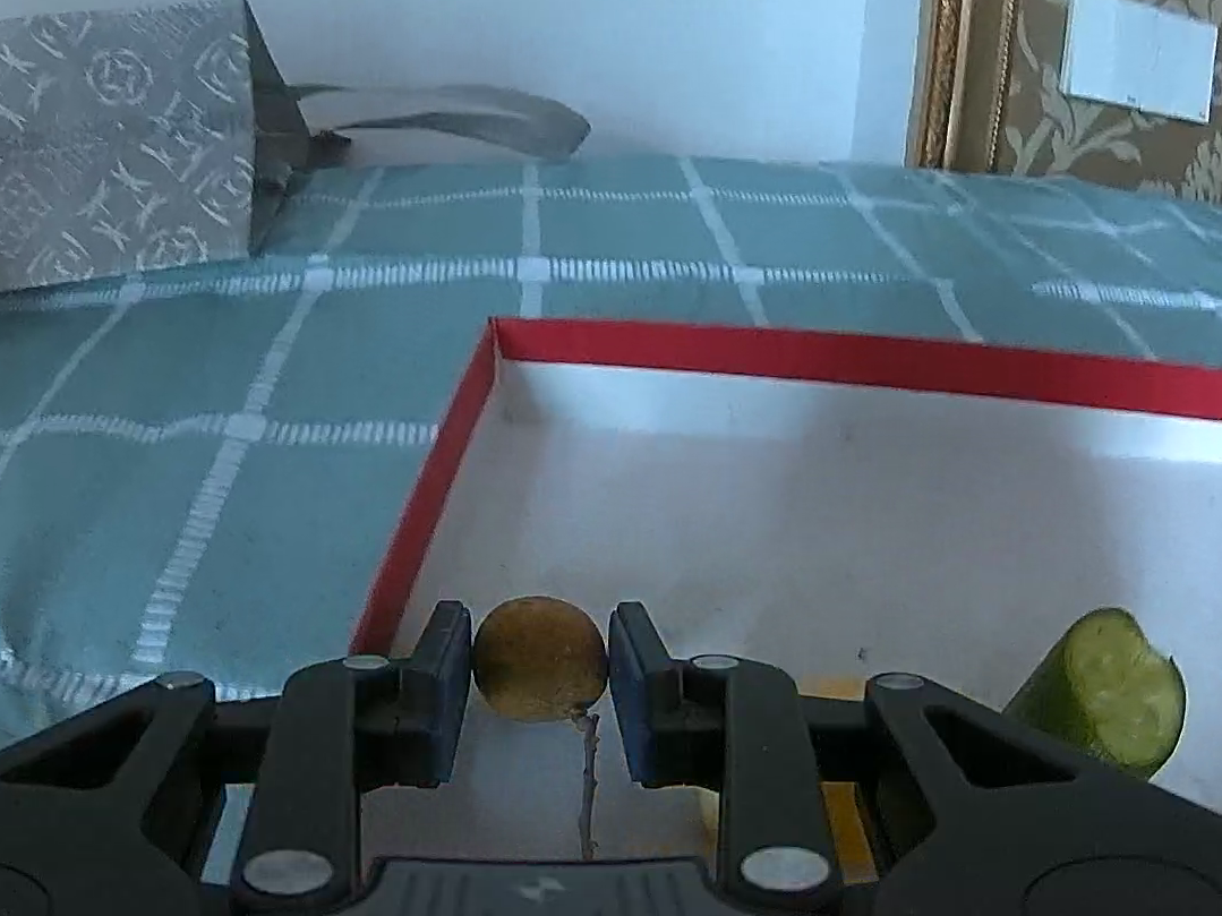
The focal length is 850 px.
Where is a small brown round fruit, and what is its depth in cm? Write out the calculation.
Pixel: (537, 649)
Endpoints: (532, 597), (546, 721)
Apparent size = √((546 - 532)² + (721 - 597)²) = 125 px
Physical size ≈ 2.2 cm
Distance from the camera = focal length × physical size / apparent size = 850 × 2.2 / 125 = 15.0 cm
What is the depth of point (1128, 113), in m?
0.538
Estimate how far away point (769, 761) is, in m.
0.077
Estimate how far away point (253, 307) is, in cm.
32.9
